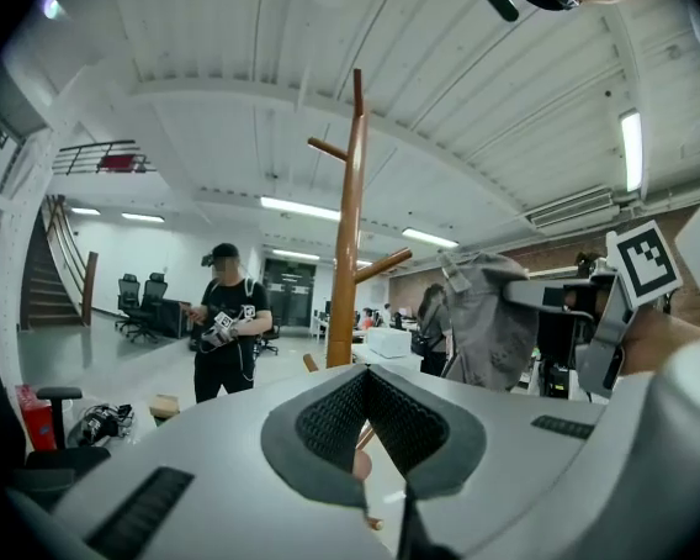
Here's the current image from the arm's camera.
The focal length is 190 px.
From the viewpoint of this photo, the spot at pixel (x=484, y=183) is 170 cm away.
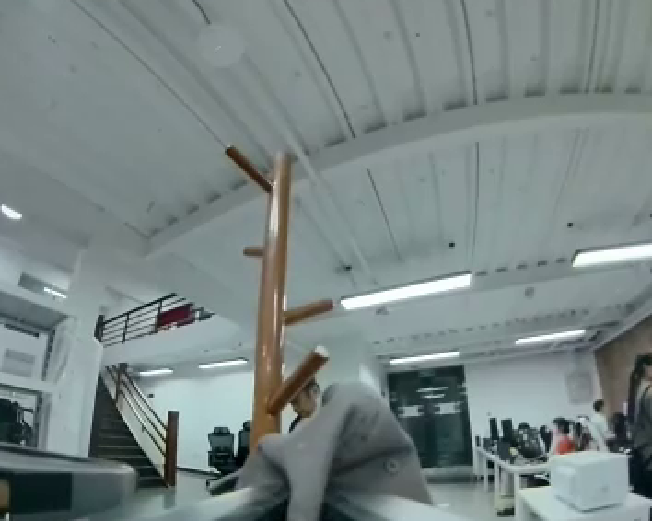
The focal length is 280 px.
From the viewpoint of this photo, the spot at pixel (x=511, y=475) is 236 cm away.
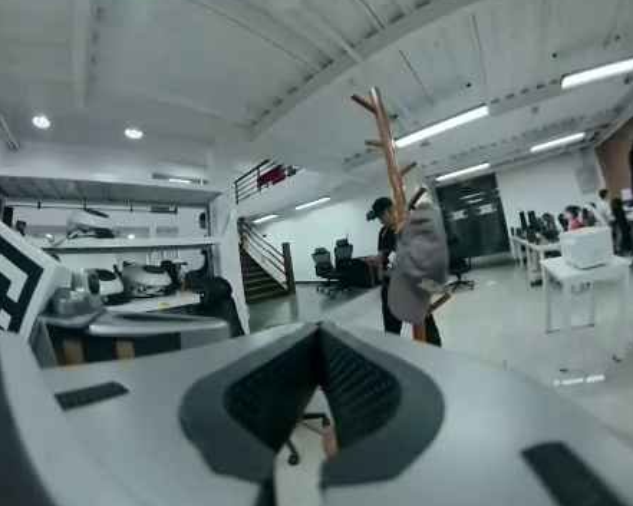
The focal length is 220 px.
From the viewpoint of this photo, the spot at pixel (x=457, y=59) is 136 cm away.
